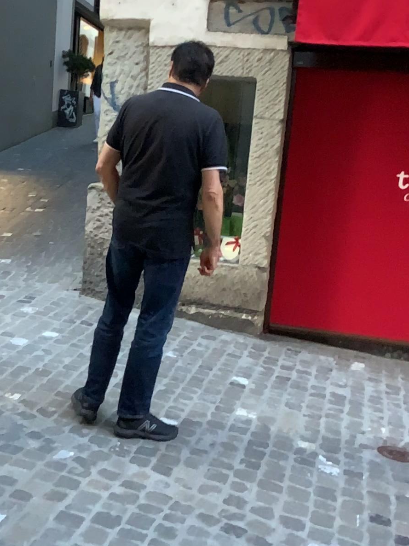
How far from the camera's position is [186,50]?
2.97m

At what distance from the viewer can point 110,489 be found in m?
2.72

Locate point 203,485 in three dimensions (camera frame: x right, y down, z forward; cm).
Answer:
(0, 83, 288)

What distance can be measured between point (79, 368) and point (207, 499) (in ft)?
4.68

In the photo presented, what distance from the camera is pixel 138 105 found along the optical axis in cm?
296

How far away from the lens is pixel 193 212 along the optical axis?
303cm

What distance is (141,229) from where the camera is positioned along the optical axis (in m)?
3.06

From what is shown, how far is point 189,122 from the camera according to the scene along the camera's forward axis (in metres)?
2.91

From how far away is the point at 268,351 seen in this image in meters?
4.82

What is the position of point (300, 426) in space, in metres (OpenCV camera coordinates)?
(0.47, 0.76, 3.65)

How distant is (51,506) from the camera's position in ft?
8.26

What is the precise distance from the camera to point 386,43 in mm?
3935

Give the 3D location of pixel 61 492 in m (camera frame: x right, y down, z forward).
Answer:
(-0.51, 0.79, 2.63)
